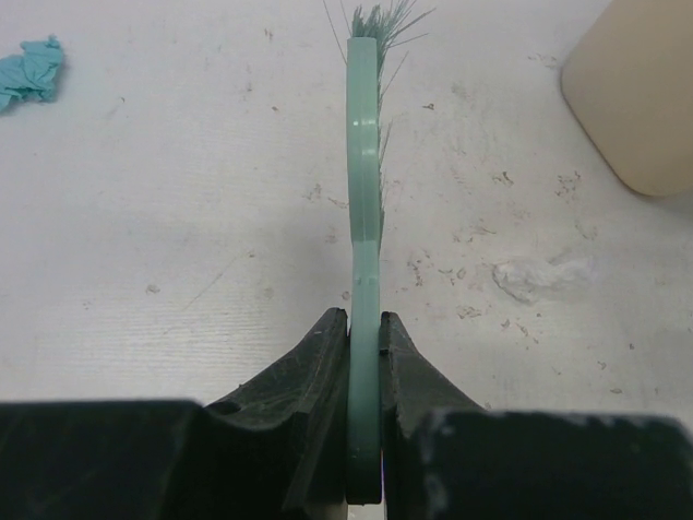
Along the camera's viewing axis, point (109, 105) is 373mm out.
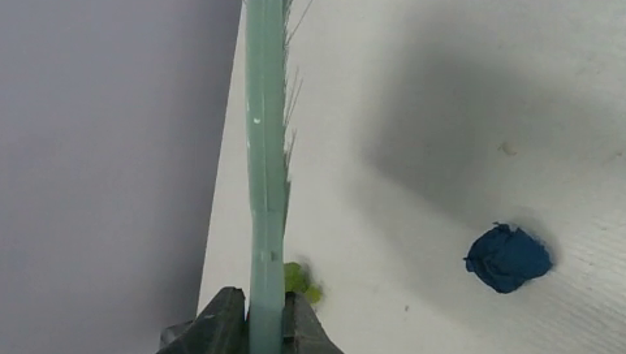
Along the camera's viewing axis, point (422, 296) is 289mm out.
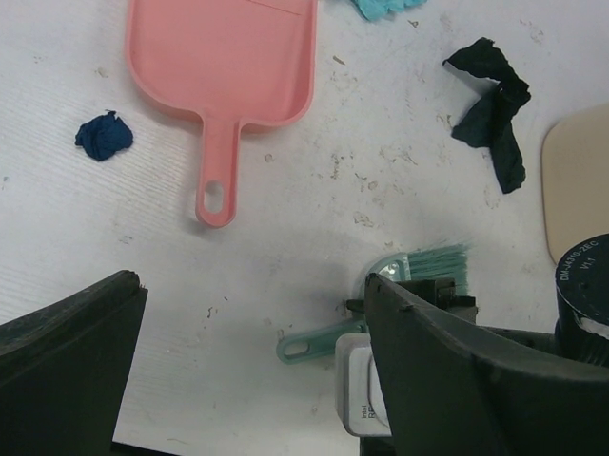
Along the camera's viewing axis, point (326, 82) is 356mm out.
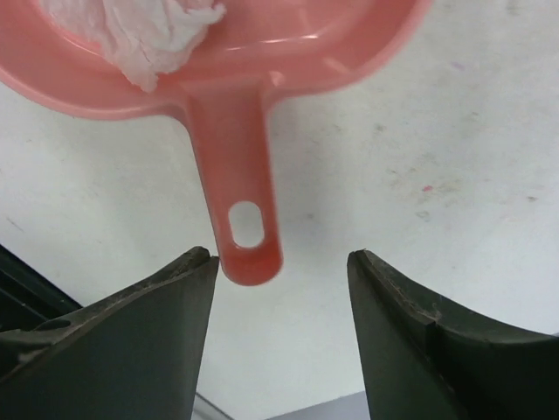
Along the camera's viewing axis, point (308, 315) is 278mm out.
